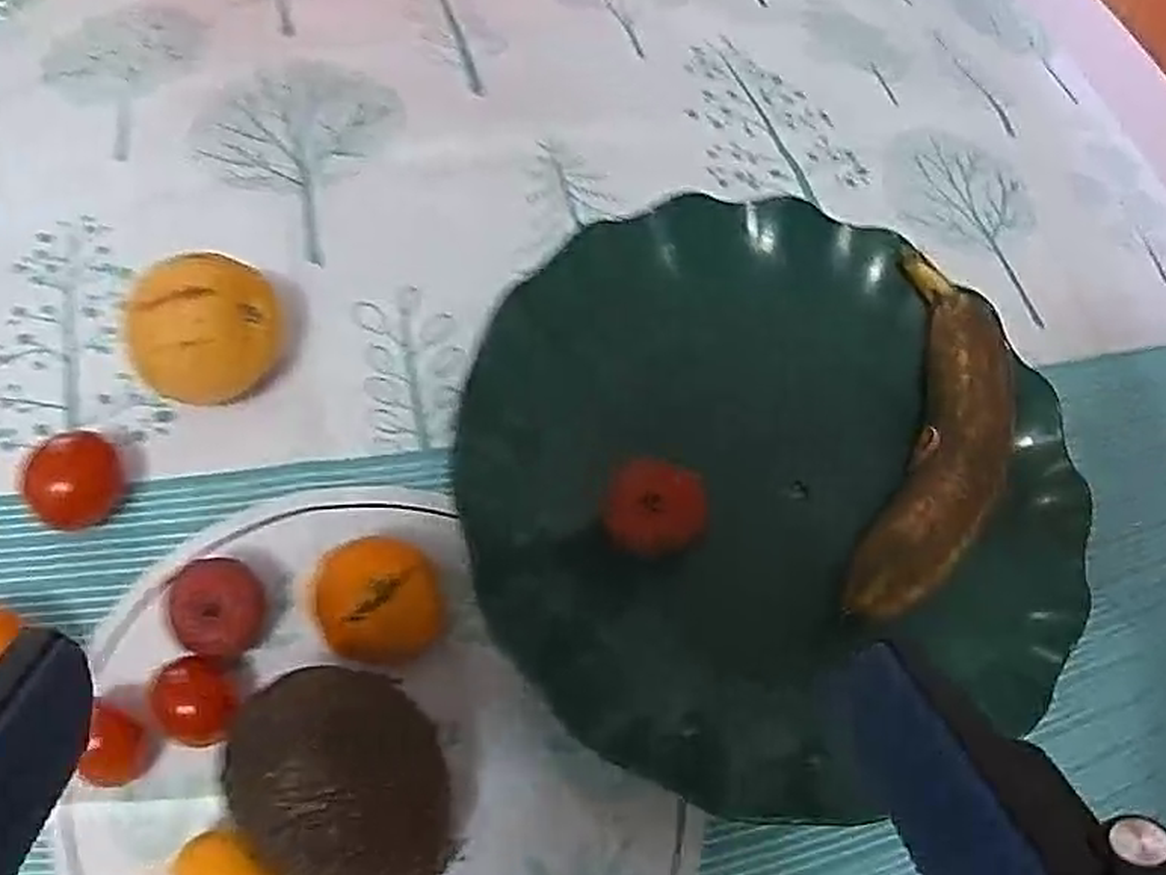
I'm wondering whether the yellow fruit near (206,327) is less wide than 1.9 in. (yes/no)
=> No.
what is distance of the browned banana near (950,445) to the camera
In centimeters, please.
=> 29.4
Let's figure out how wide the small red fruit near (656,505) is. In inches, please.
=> 1.3
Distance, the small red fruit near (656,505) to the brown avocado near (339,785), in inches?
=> 5.1
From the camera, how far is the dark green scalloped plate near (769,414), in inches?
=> 12.9
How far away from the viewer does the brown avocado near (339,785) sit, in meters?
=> 0.214
